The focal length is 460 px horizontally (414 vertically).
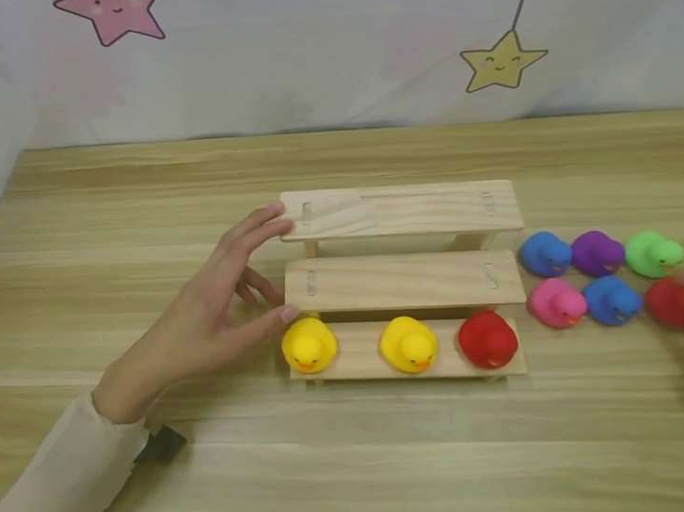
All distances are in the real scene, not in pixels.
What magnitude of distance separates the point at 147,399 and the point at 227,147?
379 mm

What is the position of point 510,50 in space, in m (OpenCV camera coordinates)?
(0.177, -0.242, 0.495)

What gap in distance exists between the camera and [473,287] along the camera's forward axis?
40.3 cm

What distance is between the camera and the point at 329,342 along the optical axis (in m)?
0.405

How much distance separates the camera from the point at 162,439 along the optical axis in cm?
38.5

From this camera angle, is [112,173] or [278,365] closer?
[278,365]

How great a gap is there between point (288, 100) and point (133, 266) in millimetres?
300

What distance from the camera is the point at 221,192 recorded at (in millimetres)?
551

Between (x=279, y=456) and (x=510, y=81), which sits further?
(x=510, y=81)

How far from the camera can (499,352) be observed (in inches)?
15.19

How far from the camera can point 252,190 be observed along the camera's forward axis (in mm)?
555

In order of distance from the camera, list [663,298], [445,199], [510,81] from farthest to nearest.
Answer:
[510,81] > [663,298] > [445,199]

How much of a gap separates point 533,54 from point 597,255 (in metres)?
0.244

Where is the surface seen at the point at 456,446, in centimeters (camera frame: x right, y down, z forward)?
(9.6, 18.1, 41.5)

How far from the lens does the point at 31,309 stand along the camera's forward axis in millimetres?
482

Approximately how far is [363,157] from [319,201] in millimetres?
210

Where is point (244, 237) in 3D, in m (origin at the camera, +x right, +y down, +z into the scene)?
(-0.080, -0.017, 0.371)

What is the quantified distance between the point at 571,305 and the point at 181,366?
0.342m

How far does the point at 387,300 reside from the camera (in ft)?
1.319

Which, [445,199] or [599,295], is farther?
[599,295]

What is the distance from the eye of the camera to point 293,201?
1.319 feet

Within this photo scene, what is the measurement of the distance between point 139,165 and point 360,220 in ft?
1.160

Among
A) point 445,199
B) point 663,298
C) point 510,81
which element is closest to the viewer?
point 445,199
